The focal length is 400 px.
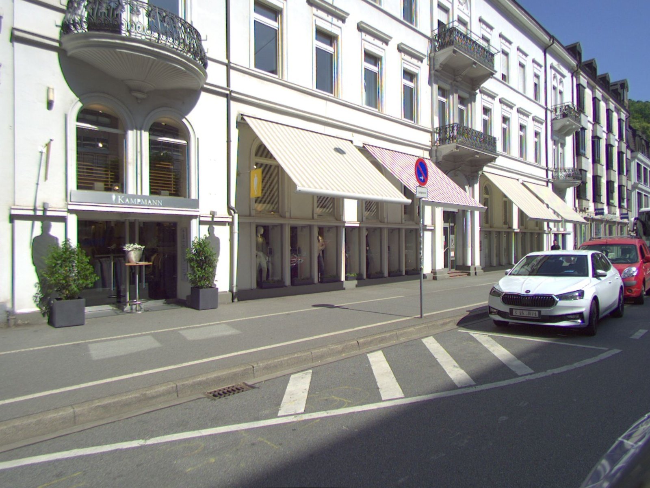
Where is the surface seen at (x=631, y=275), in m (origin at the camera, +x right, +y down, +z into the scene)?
(7.98, 0.77, 10.89)

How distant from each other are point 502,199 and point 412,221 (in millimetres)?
8390

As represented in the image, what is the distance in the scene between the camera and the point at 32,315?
7.62 meters

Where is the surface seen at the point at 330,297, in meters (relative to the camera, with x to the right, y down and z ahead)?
(0.16, 1.49, 11.76)

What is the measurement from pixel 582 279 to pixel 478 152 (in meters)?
12.0

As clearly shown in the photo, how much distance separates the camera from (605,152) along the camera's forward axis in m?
37.4

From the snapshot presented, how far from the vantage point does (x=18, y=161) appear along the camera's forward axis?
7.56 metres

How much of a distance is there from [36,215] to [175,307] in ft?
11.6

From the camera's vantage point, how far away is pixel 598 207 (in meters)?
35.2

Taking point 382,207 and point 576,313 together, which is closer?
point 576,313

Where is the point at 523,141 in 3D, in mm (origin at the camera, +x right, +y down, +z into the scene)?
(12270, -6104, 25521)

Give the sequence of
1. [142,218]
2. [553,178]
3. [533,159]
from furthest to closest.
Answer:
[553,178], [533,159], [142,218]

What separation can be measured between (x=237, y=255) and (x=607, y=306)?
831 cm

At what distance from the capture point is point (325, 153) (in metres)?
11.8

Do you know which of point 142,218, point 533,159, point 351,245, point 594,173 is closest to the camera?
point 142,218

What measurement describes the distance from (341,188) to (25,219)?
22.6 feet

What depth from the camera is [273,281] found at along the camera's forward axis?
38.6ft

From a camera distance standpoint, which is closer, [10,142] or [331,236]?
[10,142]

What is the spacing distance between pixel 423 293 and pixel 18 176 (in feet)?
34.9

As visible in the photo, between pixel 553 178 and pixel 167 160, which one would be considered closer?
pixel 167 160

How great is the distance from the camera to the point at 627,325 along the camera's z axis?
794 cm

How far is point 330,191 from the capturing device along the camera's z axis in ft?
32.3

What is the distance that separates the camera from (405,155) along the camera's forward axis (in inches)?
621
